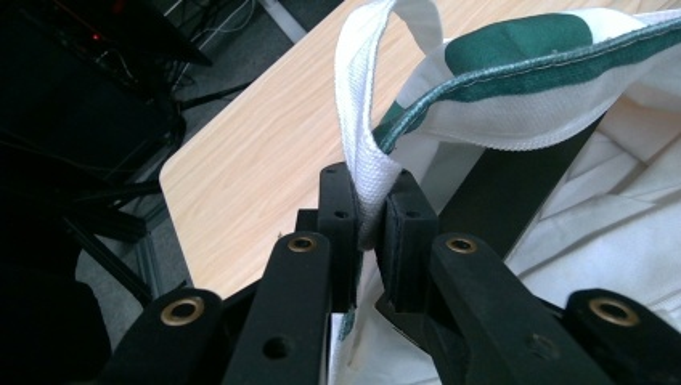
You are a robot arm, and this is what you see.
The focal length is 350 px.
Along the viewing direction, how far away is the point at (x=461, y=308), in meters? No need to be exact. roughly 0.06 m
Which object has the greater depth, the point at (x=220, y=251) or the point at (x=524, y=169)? the point at (x=220, y=251)
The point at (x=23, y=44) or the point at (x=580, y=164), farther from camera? the point at (x=23, y=44)
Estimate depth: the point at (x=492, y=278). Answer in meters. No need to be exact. roughly 0.07 m
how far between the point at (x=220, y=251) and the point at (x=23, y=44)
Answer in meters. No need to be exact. roughly 1.20 m
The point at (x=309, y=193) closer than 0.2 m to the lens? no
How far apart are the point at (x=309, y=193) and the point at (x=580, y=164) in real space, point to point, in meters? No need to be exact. roughly 0.23 m
